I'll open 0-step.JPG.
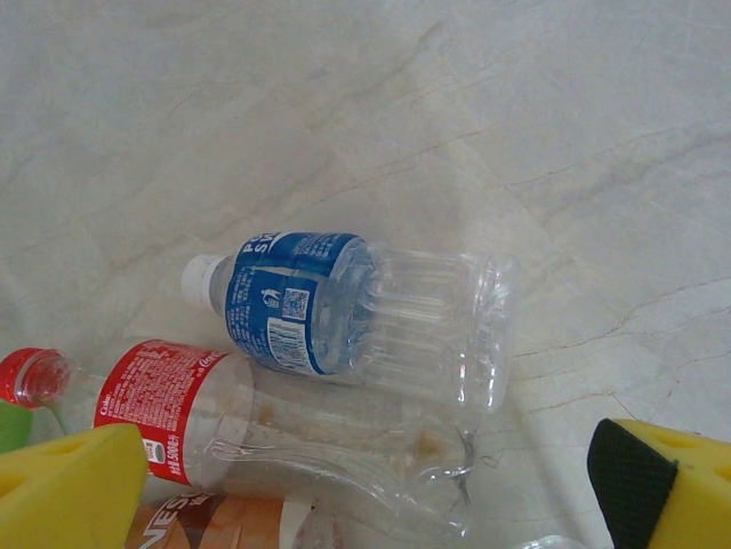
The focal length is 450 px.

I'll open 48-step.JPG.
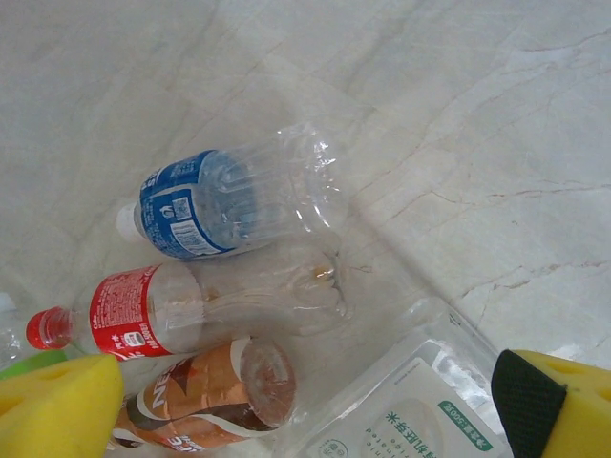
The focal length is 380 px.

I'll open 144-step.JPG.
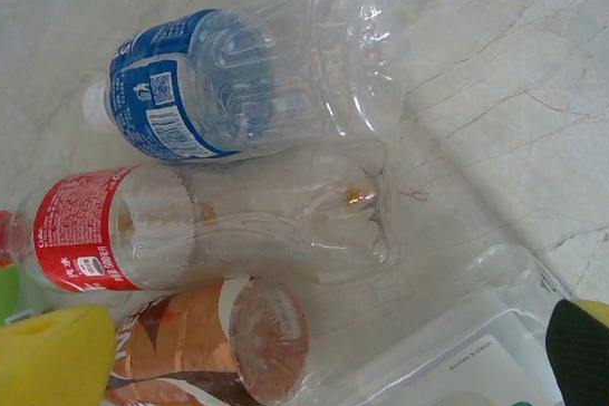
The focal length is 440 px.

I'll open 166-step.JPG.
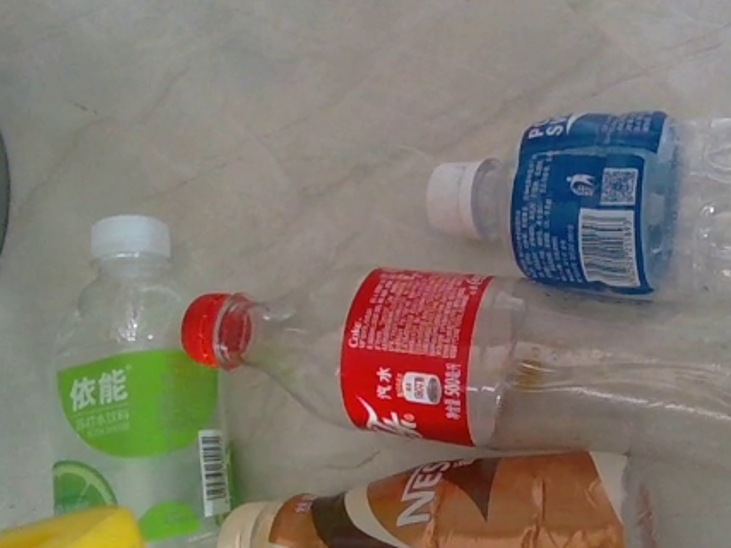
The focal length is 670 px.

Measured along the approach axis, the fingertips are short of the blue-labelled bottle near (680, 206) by 13.2 cm.
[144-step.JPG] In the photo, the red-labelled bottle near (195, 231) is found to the left of the gripper.
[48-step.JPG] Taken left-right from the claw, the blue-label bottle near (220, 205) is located 4.7 cm left.
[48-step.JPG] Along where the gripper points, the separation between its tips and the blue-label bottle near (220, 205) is 12.5 cm.
